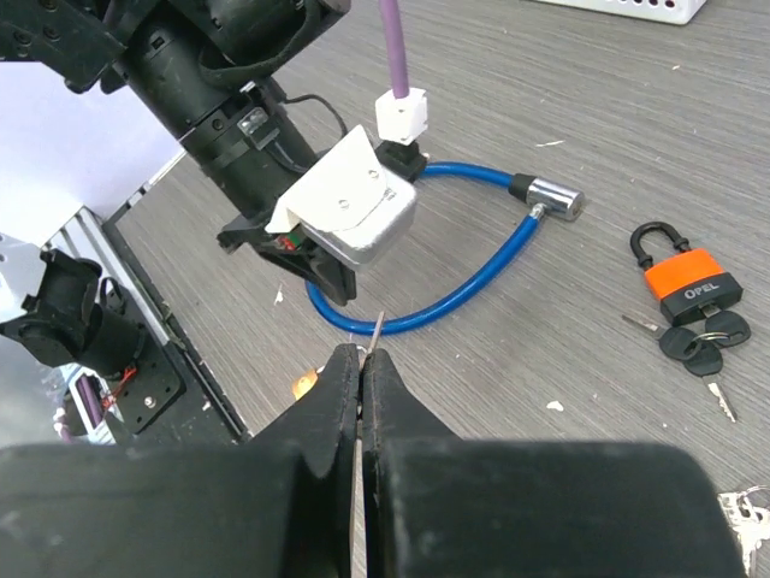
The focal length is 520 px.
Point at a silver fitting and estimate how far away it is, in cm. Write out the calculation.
Position in the image: (562, 201)
Endpoints: (527, 189), (581, 209)
Size in the image = √((581 - 527)² + (209 - 189)²) = 58 px
Actual size ≈ 4.5 cm
Distance from the camera = focal length · actual size / size in the image = 520 · 4.5 / 58 = 40.3 cm
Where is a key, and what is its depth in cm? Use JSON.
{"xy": [679, 343], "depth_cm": 34.0}
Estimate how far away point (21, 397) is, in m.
0.612
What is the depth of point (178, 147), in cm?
80.5
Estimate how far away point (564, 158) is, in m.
0.455
